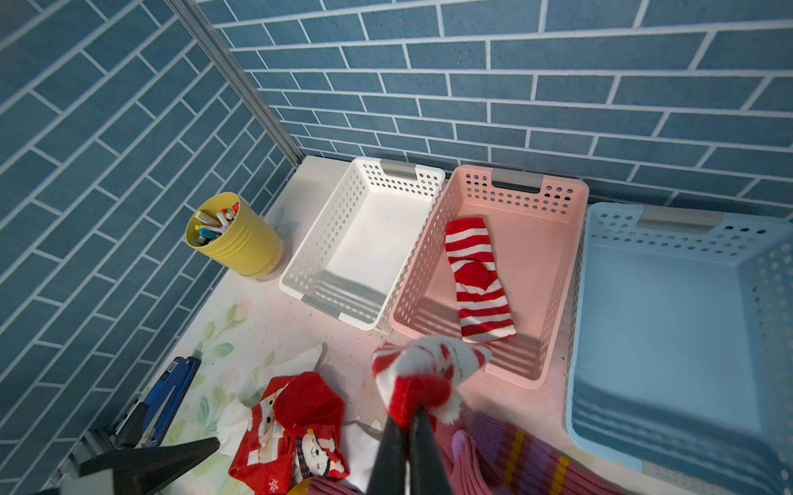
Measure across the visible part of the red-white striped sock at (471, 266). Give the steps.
Physical size ≈ 20.4 cm
Endpoints: (460, 219), (490, 341)
Apparent size = √((490 − 460)² + (341 − 219)²) = 126 px
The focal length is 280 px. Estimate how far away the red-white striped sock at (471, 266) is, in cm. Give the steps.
Depth = focal length × physical size / apparent size = 280 × 20.4 / 126 = 45.3 cm
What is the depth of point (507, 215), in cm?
52.4
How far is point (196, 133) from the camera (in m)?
0.60
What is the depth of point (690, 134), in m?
0.35
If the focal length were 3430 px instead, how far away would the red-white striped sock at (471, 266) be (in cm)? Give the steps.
Depth = focal length × physical size / apparent size = 3430 × 20.4 / 126 = 555.3 cm
